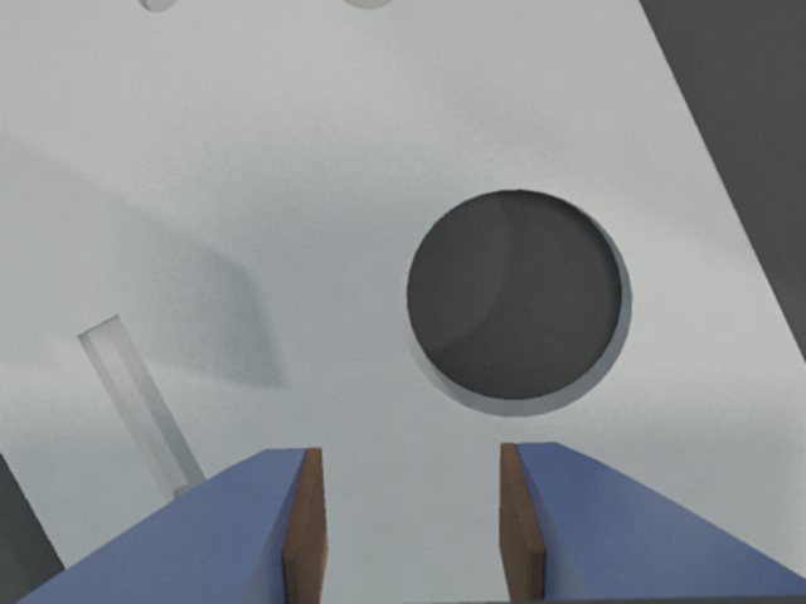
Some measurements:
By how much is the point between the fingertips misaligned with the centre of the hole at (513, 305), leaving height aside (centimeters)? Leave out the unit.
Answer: 3.0
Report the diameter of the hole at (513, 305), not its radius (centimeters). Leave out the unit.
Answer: 4.1
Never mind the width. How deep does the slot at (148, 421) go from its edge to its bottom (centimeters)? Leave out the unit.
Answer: 0.4
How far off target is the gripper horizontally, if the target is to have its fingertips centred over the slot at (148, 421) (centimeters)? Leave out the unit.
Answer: 5.4
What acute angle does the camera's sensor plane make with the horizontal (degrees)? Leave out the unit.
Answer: 11
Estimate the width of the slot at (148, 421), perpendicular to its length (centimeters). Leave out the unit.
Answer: 1.0
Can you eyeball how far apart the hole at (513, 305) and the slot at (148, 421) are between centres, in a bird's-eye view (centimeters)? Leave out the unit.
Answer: 7.3
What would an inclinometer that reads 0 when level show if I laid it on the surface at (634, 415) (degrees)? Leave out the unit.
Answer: 0
